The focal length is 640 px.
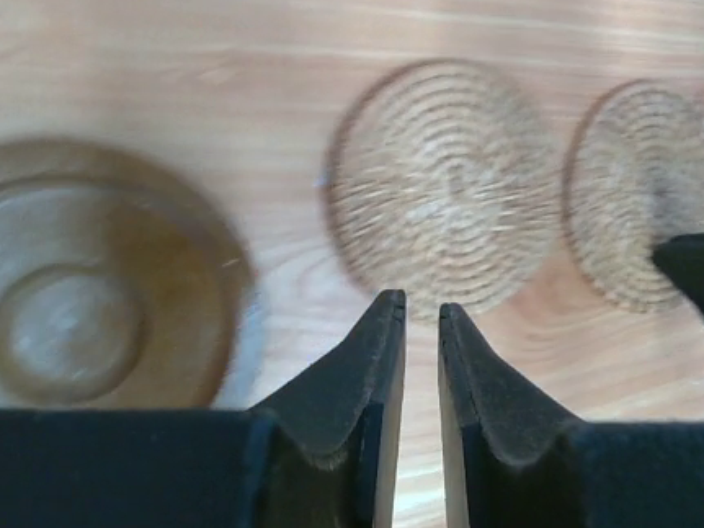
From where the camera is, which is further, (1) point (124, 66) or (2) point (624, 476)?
(1) point (124, 66)

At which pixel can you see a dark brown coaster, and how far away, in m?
(61, 273), 0.190 m

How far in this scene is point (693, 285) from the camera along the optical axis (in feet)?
0.857

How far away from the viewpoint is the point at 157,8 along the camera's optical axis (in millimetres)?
196

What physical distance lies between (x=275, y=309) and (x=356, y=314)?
0.099ft

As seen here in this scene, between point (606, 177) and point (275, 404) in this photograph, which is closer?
point (275, 404)

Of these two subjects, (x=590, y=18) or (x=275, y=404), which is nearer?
(x=275, y=404)

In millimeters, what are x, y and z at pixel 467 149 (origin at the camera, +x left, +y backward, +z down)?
(-45, -243, -44)

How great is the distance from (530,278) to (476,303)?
3.1 cm

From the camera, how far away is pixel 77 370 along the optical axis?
194mm

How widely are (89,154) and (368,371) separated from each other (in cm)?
13.3

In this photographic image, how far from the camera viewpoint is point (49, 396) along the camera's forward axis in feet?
0.630

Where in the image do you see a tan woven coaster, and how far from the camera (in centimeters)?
(448, 183), 24.0 centimeters

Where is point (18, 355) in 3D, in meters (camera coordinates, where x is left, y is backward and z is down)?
(0.092, -0.189, 0.025)

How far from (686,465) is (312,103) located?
20.0 centimetres

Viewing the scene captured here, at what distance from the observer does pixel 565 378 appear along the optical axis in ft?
0.905

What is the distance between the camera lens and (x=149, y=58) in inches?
7.76

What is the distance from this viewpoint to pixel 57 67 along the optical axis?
0.188 m

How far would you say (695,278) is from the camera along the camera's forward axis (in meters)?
0.259
